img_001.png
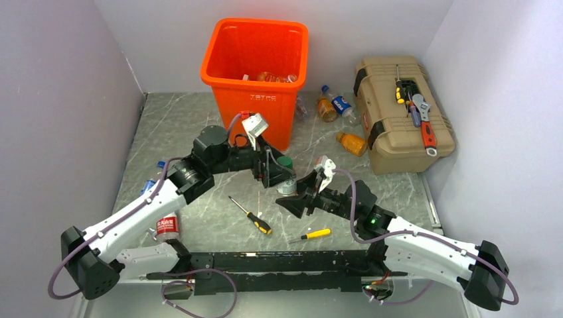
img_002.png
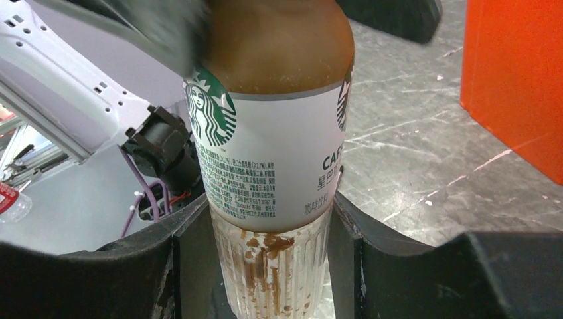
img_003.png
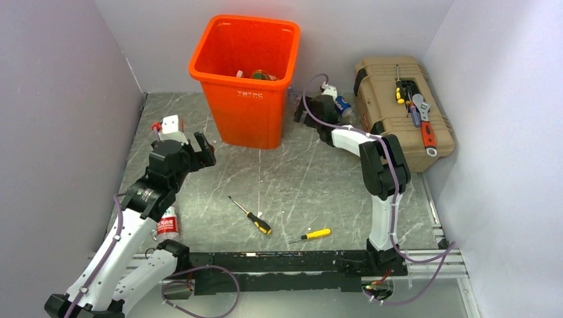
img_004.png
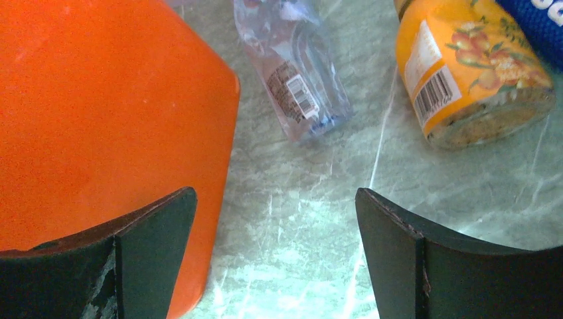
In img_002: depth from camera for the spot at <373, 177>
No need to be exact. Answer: The distance between the lens and the spot at <373, 177> is 413 mm.
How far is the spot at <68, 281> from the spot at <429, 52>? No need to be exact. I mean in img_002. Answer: The spot at <68, 281> and the spot at <429, 52> sit about 642 mm from each other.
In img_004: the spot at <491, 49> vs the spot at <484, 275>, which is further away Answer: For the spot at <491, 49> versus the spot at <484, 275>, the deeper object is the spot at <491, 49>.
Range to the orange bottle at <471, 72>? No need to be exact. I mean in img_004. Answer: The photo places the orange bottle at <471, 72> at a depth of 141 mm.
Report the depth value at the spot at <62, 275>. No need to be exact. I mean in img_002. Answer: Looking through the camera, the spot at <62, 275> is about 45 mm away.
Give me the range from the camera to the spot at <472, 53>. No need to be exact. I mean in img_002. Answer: From the lens, the spot at <472, 53> is about 382 mm away.
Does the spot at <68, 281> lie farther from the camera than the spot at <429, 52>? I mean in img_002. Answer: Nope.
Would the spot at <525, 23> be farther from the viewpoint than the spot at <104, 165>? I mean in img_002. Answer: Nope.
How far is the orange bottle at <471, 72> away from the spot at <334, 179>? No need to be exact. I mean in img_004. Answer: Taking depth into account, the orange bottle at <471, 72> and the spot at <334, 179> are 113 mm apart.
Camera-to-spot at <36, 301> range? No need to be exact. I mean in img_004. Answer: The distance between the lens and the spot at <36, 301> is 58 mm.
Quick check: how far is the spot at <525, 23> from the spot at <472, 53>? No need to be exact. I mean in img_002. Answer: Measured in 3D, the distance from the spot at <525, 23> to the spot at <472, 53> is 85 mm.
